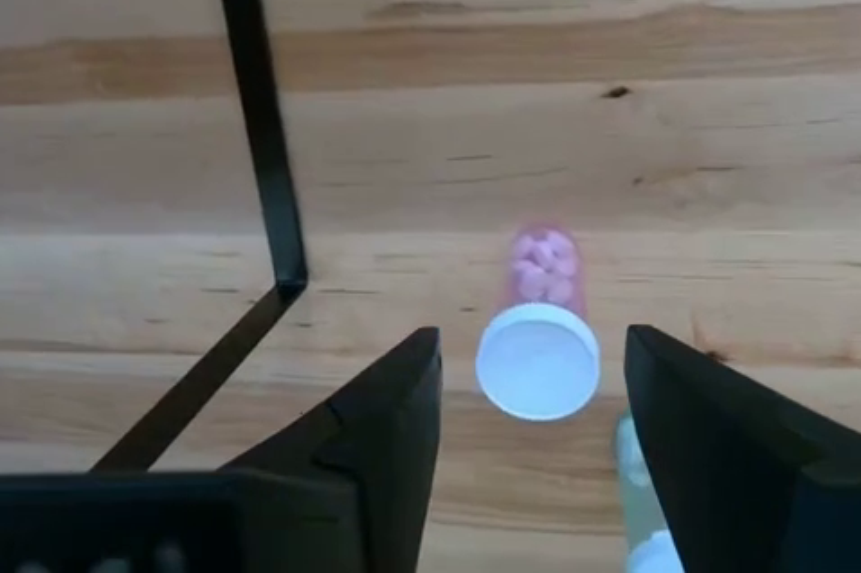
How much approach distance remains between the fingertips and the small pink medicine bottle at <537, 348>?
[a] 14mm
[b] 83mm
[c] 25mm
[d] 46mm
a
